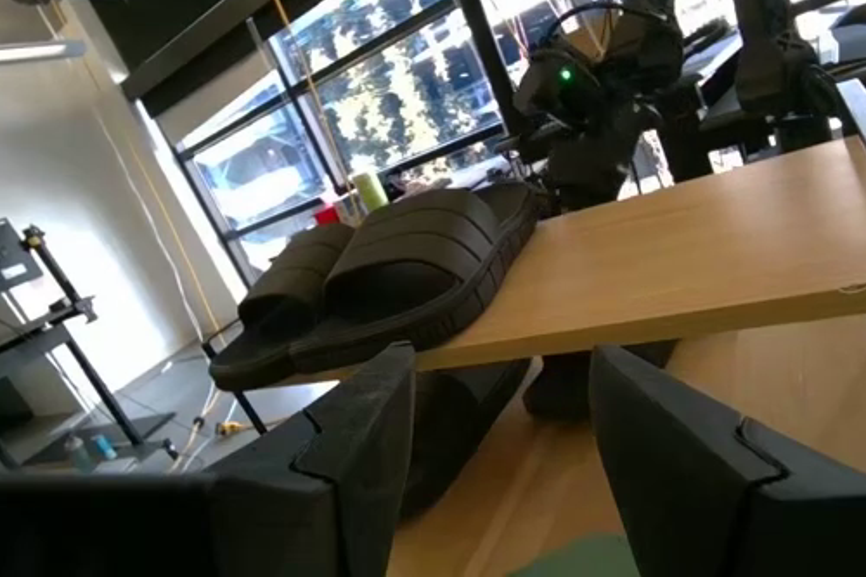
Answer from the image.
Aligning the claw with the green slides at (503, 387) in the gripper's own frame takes 3.2 centimetres to the right and 22.2 centimetres down.
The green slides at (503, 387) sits 41.8 centimetres from the gripper's fingertips.
